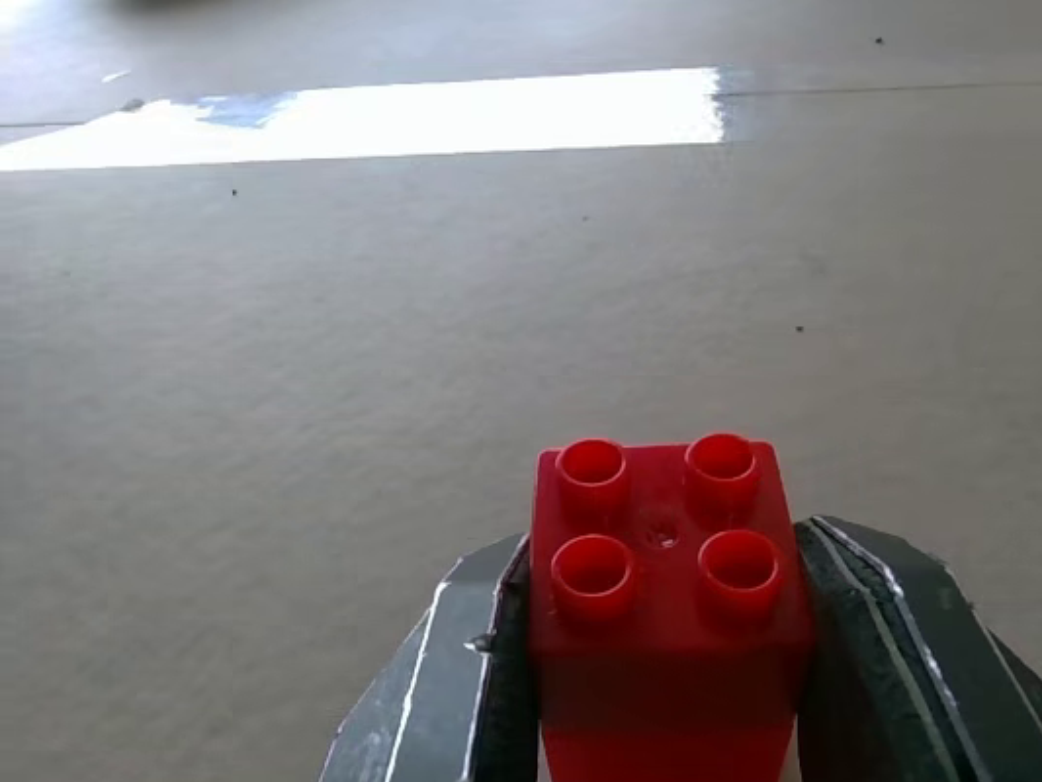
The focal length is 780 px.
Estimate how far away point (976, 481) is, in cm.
13.6
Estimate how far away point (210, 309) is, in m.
0.20
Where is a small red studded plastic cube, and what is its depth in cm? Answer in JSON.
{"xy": [661, 612], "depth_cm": 8.0}
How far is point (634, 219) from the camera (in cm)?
20.7
